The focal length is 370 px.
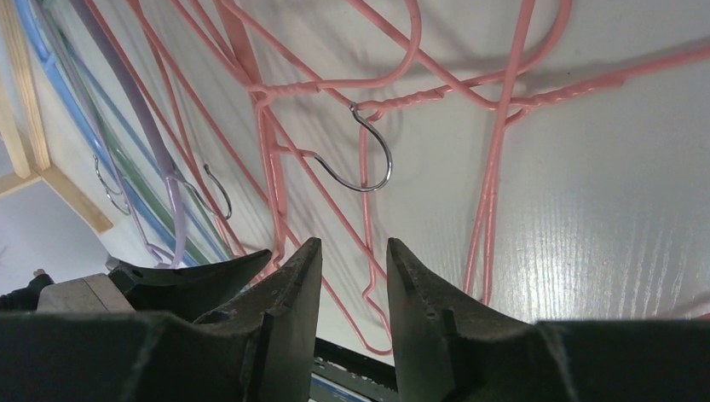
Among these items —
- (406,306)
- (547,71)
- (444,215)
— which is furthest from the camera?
(444,215)

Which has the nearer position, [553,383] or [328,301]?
[553,383]

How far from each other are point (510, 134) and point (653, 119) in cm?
5.3

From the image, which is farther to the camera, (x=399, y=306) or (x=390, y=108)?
(x=390, y=108)

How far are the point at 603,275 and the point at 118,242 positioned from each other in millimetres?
686

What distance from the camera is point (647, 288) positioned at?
0.177 metres

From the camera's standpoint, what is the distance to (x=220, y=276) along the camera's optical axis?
10.81 inches

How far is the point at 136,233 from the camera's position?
21.40 inches

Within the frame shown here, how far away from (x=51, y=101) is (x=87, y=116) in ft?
0.243

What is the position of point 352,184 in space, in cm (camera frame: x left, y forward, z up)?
(0.2, 24.4, 1.1)

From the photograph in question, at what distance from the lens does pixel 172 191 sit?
369 millimetres

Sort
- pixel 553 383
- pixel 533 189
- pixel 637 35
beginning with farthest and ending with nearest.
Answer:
pixel 533 189 → pixel 637 35 → pixel 553 383

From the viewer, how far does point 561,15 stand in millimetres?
135

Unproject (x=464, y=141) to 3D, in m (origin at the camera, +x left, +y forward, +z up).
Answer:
(-0.055, 0.185, 0.030)

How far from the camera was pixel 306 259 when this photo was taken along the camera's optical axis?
0.377ft

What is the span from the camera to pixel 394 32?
0.563ft

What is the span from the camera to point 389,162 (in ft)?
0.710

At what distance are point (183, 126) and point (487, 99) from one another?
0.835 feet

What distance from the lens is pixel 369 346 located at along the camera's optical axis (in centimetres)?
35.7

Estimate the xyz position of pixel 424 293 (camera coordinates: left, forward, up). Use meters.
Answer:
(-0.017, 0.088, -0.022)

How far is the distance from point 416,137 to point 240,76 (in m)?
0.127

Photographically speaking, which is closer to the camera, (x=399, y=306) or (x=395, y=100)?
(x=399, y=306)

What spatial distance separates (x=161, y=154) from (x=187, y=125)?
2.37 inches
